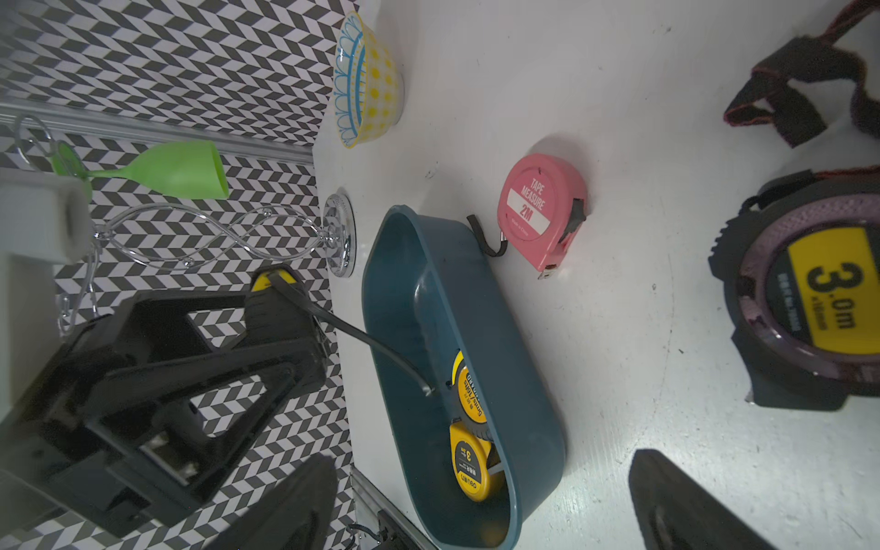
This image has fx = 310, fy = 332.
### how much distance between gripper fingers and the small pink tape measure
13.8 centimeters from the fingertips.

